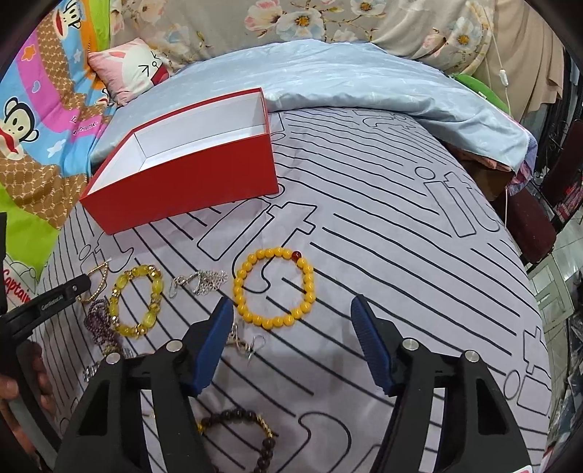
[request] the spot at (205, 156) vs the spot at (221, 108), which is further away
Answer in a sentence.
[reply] The spot at (221, 108) is more distant.
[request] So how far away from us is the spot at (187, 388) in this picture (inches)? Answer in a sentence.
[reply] The depth is 2.4in.
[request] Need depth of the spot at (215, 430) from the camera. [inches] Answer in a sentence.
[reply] It's about 4.2in away.
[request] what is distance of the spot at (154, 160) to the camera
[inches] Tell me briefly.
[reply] Roughly 12.2in.
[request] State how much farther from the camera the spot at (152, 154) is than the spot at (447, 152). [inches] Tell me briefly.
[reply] About 2.3in further away.
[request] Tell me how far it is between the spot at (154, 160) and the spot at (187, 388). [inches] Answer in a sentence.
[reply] I get 14.6in.
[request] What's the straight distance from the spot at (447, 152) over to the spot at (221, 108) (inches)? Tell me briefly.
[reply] Roughly 13.8in.
